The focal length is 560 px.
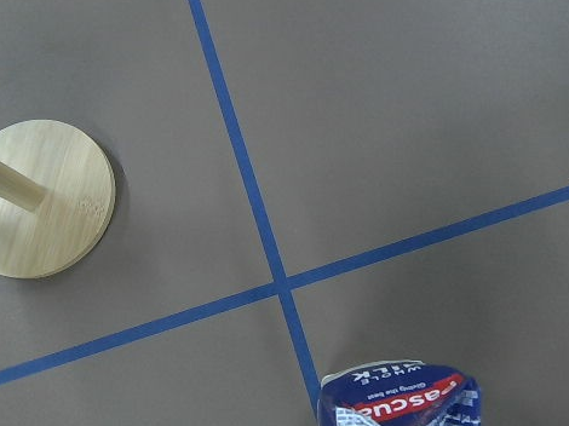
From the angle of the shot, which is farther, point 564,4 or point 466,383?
point 564,4

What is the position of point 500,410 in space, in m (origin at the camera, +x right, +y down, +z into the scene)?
(0.150, 0.137, 0.381)

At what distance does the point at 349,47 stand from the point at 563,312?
0.262 m

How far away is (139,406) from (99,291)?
9.0cm

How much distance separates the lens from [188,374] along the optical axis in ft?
1.334

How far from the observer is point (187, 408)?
1.315ft

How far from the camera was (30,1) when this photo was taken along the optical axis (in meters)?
0.498

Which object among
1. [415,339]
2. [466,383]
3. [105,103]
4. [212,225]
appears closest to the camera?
[466,383]

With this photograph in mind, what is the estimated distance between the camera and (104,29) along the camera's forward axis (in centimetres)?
48.4

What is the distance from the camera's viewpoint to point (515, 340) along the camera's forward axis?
39.2 centimetres

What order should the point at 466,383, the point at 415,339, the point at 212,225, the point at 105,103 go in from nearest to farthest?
the point at 466,383
the point at 415,339
the point at 212,225
the point at 105,103

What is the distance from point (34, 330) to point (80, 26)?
0.834 ft

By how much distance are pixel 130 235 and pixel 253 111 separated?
5.38 inches

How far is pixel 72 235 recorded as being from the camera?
42.8 cm

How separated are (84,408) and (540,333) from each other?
331 mm

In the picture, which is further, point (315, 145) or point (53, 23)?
point (53, 23)

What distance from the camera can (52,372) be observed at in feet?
1.363

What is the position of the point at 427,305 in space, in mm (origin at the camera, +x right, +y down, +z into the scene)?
(104, 67, 404)

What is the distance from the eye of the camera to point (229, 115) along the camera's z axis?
455 mm

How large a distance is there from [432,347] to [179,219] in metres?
0.211

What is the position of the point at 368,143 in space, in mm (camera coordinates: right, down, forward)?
(66, -54, 439)

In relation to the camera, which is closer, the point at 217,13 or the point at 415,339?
the point at 415,339

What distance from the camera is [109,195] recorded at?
43.4 centimetres
